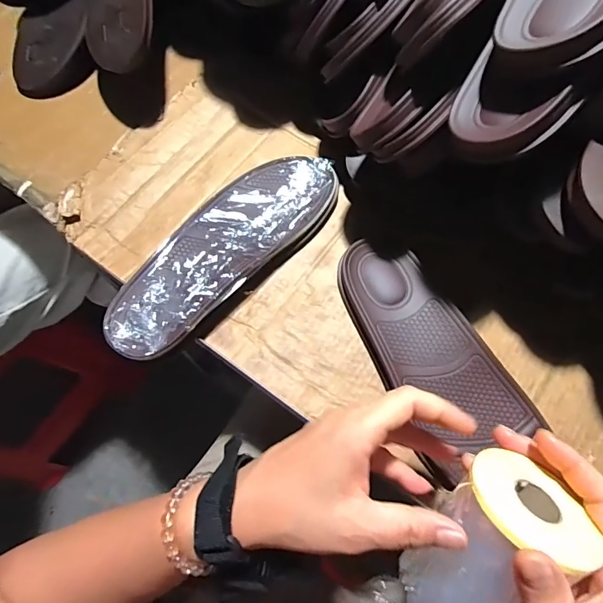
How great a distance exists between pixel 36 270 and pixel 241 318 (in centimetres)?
38.8

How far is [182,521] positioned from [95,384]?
945mm

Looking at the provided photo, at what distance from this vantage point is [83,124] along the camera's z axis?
1.543ft

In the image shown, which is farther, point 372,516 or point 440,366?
point 440,366

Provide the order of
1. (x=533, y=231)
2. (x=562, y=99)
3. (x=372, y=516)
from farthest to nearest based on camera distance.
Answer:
(x=533, y=231) → (x=562, y=99) → (x=372, y=516)

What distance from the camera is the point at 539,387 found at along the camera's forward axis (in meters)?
0.369

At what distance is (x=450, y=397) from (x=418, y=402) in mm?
131

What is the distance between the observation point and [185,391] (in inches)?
52.23

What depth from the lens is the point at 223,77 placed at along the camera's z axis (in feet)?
1.625

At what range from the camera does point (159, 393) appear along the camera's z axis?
1.245 m

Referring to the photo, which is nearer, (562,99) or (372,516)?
(372,516)

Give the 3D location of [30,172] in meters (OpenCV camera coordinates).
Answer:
(-0.305, -0.146, 0.463)

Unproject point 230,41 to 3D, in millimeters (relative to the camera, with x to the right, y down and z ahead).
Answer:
(-81, -299, 472)

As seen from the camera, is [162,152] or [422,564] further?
[162,152]

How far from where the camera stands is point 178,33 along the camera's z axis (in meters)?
0.505

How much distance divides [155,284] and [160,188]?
0.136 meters

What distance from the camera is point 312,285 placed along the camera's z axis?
41.0 centimetres

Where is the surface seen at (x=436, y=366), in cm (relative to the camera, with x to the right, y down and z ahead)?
(11.9, 5.8, 36.3)

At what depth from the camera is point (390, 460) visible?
0.922 feet

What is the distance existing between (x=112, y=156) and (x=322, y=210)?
0.801ft

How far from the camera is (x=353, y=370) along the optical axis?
0.374 meters

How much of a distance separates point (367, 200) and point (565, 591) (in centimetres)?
33.1

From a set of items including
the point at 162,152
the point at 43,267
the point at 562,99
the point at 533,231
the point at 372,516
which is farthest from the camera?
the point at 43,267
